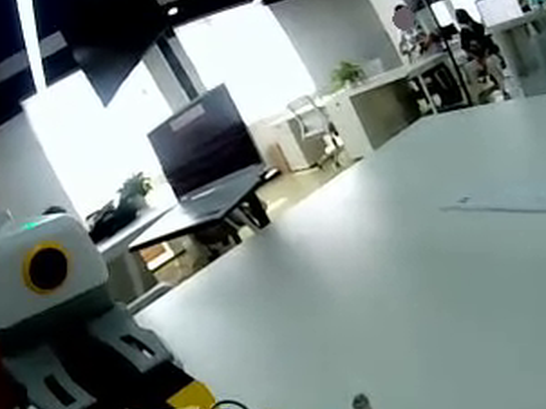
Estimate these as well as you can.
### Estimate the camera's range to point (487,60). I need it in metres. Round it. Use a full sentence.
From the lens, point (487,60) is about 3.66 metres away.

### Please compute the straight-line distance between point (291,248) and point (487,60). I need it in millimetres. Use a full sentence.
The distance from point (291,248) to point (487,60) is 4186 millimetres.

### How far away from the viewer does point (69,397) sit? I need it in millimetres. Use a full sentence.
From the lens, point (69,397) is about 144 millimetres away.

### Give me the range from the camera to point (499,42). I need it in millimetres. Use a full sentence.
The camera sees point (499,42) at a depth of 1546 millimetres.

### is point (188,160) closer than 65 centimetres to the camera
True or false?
false

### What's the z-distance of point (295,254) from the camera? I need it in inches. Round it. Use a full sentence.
The camera sees point (295,254) at a depth of 27 inches.

